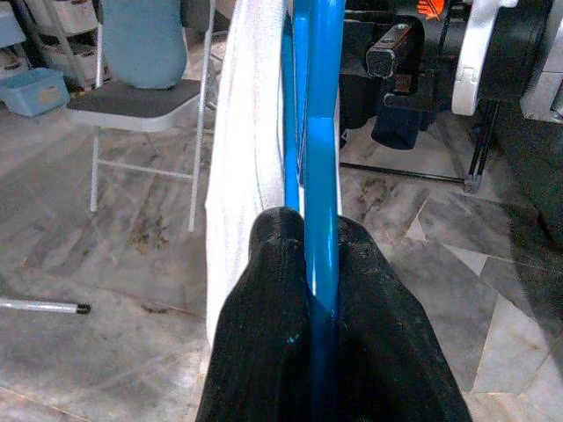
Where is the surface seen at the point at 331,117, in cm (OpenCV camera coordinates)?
(1.0, -2.0, 7.8)

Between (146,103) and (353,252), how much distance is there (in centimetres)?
110.5

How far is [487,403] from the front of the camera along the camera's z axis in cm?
80.1

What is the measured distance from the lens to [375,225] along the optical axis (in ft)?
4.106

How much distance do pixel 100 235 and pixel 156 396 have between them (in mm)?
583

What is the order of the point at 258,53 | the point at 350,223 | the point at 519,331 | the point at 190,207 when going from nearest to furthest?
the point at 350,223 < the point at 258,53 < the point at 519,331 < the point at 190,207

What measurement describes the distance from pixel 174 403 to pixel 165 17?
3.401 feet

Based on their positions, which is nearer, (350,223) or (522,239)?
(350,223)

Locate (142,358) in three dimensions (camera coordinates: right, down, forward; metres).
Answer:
(-0.339, 0.355, 0.850)

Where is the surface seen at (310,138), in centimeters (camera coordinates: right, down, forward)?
(0.5, -1.5, 7.7)

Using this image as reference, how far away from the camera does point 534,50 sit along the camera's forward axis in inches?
6.03

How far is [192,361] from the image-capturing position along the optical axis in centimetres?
84.5

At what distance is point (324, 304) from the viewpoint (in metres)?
0.066

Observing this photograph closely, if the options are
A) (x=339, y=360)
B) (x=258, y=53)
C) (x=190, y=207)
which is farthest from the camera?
(x=190, y=207)

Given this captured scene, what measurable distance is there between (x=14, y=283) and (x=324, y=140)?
1246mm

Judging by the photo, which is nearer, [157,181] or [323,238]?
[323,238]

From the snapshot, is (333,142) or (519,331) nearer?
(333,142)

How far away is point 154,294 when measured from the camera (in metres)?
0.981

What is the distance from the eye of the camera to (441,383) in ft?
0.182

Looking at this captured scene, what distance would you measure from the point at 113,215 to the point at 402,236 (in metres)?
0.983

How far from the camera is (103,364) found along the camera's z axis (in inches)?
33.11

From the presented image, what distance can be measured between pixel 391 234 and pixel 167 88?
2.872 ft

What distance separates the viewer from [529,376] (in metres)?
0.845
